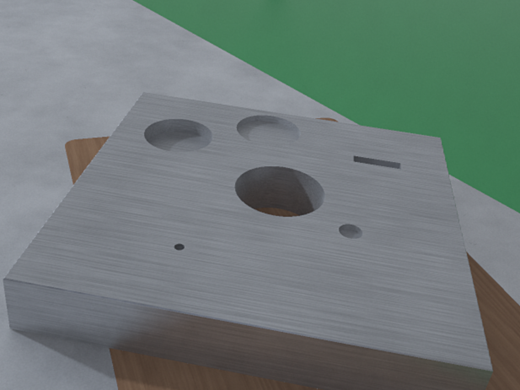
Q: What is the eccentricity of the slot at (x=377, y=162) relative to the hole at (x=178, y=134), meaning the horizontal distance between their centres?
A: 12.0 centimeters
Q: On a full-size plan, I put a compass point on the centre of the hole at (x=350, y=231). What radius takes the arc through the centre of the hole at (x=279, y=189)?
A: 4.7 centimeters
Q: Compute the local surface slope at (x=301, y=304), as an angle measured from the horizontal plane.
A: 0°
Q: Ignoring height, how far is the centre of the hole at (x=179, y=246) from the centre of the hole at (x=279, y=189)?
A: 7.3 centimeters
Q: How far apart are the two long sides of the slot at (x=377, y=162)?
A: 0.7 centimeters
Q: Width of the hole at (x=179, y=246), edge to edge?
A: 0.5 centimeters
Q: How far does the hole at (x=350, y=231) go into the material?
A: 0.3 centimeters
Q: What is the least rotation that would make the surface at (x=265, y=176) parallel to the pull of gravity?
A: 0°
